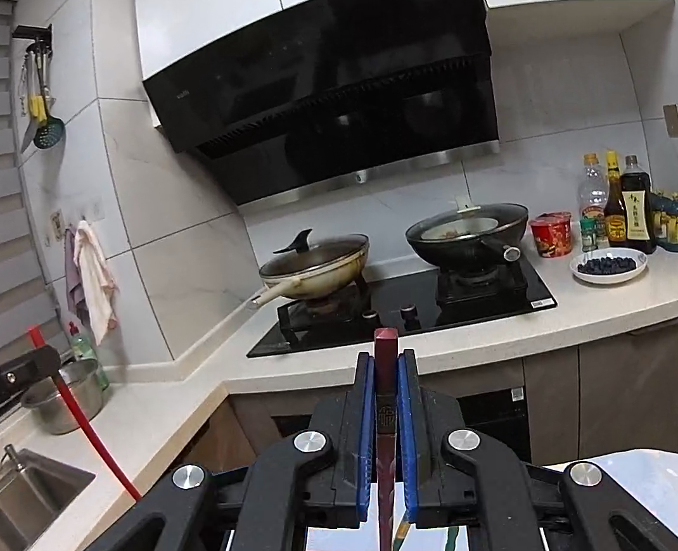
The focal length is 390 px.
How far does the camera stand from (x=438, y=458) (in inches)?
2.93

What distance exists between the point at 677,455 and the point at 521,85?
1100 mm

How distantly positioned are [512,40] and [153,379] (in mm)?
1411

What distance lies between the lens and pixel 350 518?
0.07 metres

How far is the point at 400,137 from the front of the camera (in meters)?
1.08

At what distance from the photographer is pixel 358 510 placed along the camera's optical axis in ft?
0.21

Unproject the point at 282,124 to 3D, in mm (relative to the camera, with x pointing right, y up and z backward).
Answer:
(-166, 422, -1044)

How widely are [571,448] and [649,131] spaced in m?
1.00

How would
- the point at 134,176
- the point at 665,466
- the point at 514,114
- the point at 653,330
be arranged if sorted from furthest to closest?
1. the point at 514,114
2. the point at 134,176
3. the point at 653,330
4. the point at 665,466

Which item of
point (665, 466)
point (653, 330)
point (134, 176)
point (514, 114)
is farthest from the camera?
point (514, 114)

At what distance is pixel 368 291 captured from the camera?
46.92 inches

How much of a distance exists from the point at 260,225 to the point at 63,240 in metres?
0.70

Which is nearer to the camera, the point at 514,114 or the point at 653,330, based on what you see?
the point at 653,330

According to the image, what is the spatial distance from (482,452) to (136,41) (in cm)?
127.5

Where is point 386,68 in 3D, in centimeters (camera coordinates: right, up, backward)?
(10.0, 47.9, -81.6)

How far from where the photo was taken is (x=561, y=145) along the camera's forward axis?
1.05 metres

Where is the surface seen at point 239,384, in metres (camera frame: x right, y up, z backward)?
(-0.236, -0.254, -0.878)

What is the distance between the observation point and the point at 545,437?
0.74 meters

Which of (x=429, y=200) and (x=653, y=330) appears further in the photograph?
(x=429, y=200)

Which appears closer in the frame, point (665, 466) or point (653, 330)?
point (665, 466)

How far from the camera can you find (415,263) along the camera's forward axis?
4.166ft

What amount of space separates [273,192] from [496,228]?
745mm

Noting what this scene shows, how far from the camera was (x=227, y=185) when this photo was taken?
1254mm
